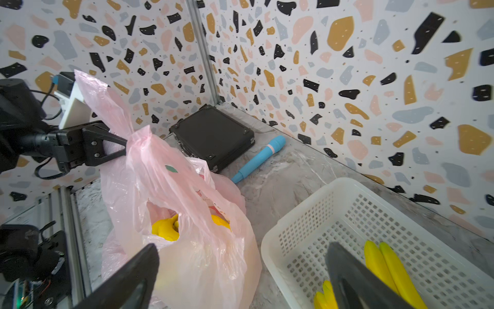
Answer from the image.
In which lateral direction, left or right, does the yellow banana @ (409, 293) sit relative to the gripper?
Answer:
Right
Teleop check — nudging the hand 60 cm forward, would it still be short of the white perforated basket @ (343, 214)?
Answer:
Nope
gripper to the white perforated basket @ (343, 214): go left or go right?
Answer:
Right
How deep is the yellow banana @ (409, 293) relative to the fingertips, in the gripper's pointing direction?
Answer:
4.1 in
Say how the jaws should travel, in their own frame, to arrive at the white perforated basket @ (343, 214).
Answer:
9.6 in to the right, then 8.9 in down, then 10.1 in forward
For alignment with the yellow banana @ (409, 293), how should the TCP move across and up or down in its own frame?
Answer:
11.2 in to the right, then 9.7 in down
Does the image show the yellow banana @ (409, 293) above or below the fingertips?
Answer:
Below
